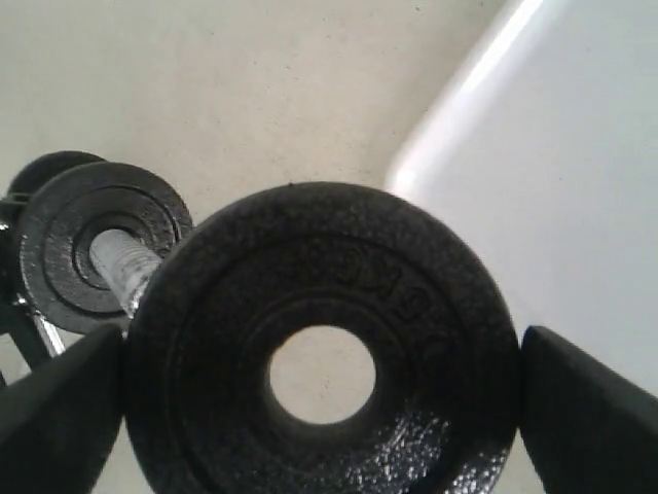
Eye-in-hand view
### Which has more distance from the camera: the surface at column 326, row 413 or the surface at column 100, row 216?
the surface at column 100, row 216

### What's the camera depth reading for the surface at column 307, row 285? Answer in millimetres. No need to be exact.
around 94 mm

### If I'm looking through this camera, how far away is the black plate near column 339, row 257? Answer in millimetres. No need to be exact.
around 94 mm

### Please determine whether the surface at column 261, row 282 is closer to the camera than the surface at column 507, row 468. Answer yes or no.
yes

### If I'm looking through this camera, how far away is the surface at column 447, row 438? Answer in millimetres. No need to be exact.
around 95 mm

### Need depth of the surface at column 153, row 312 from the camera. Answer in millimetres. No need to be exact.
around 93 mm

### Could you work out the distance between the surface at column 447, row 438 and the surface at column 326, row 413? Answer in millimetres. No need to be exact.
around 24 mm

